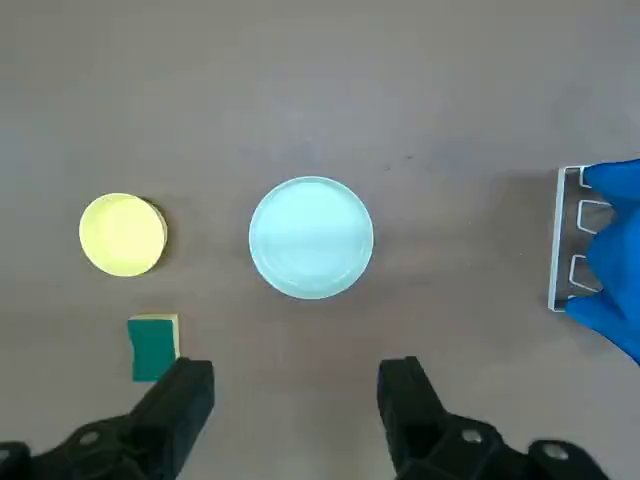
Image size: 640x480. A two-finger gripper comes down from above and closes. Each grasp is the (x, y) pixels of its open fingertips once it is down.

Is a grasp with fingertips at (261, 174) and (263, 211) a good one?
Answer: No

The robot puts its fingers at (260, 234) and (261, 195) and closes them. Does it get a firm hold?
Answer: No

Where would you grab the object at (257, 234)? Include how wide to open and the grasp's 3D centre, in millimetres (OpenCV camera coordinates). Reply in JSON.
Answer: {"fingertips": [[242, 207], [278, 222]], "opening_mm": 59, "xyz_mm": [-93, -43, 578]}

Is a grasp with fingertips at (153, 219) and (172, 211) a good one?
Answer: Yes

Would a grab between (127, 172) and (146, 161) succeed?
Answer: No

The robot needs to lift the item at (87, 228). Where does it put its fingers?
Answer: [[113, 187], [122, 210]]

